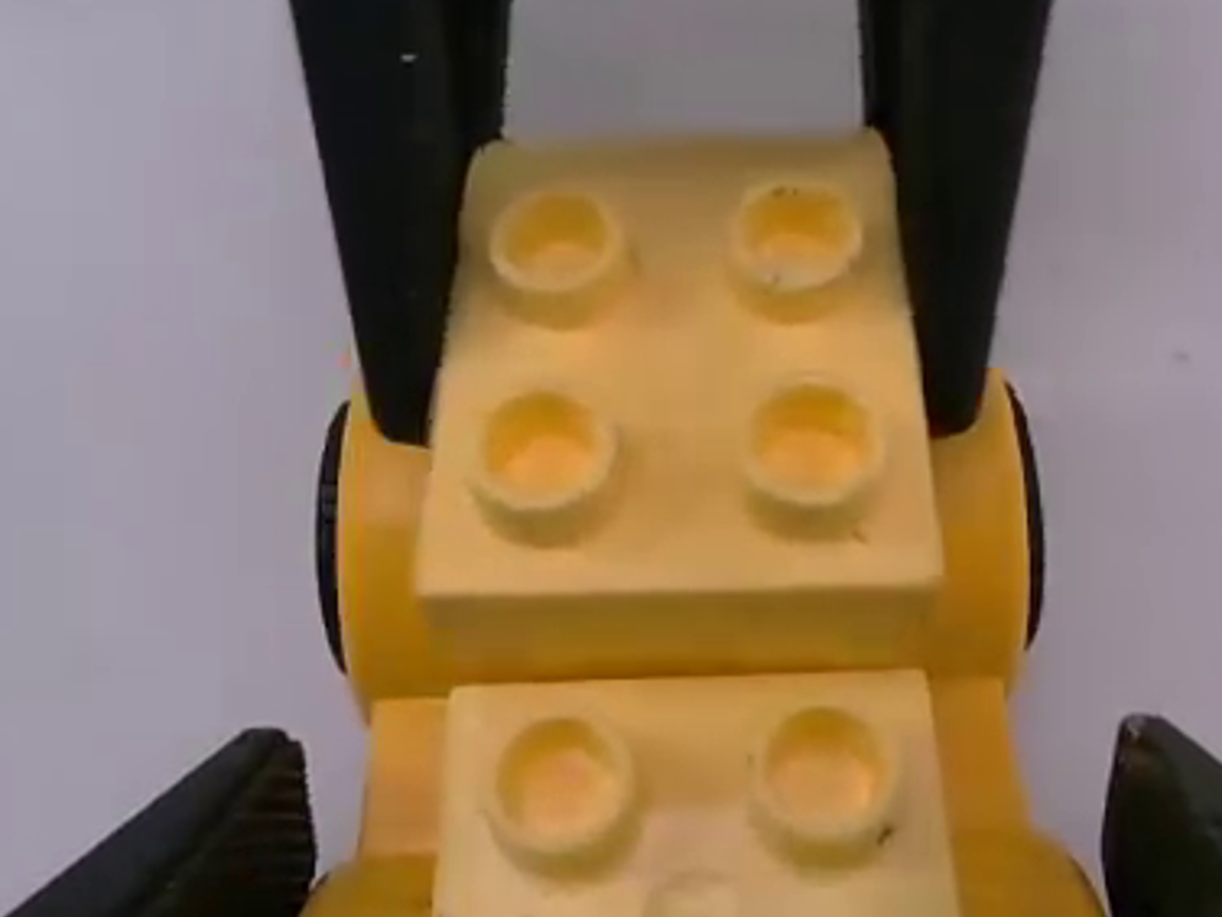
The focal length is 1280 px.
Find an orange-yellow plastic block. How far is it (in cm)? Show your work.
Location: (700, 876)
Edges: (437, 884), (953, 884)
Apparent size = 953 − 437 = 516 px
Real size ≈ 3.1 cm
Depth = focal length × real size / apparent size = 1280 × 3.1 / 516 = 7.7 cm
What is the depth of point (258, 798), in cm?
8.0
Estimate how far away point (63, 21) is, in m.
0.186
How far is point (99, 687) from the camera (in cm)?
12.6
